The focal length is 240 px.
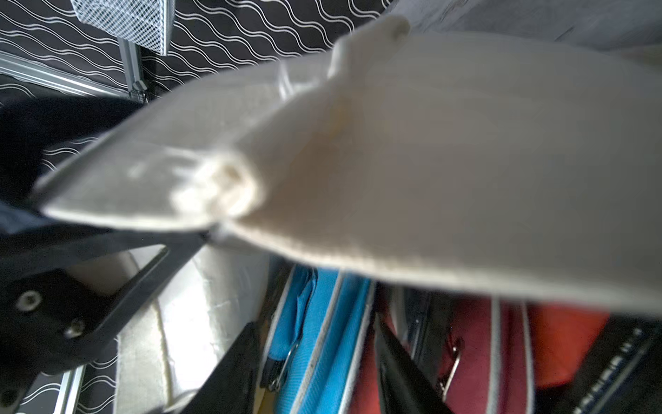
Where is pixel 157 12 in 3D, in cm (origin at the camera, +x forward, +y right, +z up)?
(30.6, -23.6, 24.6)

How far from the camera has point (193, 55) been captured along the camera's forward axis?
526mm

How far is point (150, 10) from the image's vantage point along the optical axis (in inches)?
11.99

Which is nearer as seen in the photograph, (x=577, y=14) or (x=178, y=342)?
(x=178, y=342)

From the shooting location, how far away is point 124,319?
0.113 meters

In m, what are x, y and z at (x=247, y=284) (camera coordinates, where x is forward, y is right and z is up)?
(0.146, -0.053, -0.045)

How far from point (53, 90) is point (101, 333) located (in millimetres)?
792

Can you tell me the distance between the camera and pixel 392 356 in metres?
0.078

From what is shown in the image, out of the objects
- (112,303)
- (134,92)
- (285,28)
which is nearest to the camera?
(112,303)

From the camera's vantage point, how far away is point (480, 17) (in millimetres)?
267

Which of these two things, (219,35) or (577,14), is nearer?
(577,14)

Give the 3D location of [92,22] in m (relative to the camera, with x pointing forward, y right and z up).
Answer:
(0.316, -0.339, 0.244)

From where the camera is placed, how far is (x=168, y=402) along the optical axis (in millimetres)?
113

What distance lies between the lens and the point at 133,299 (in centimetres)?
11.3

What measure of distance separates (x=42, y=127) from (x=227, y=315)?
0.108m

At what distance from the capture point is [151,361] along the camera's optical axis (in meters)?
0.118

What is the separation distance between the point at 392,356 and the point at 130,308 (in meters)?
0.125

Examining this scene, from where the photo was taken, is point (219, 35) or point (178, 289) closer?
point (178, 289)

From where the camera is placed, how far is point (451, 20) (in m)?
0.297

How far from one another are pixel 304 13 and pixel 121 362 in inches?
20.82

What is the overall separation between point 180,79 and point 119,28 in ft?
0.921

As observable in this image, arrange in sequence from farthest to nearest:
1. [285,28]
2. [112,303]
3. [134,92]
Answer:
[134,92] → [285,28] → [112,303]

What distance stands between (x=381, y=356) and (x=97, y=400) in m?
0.778
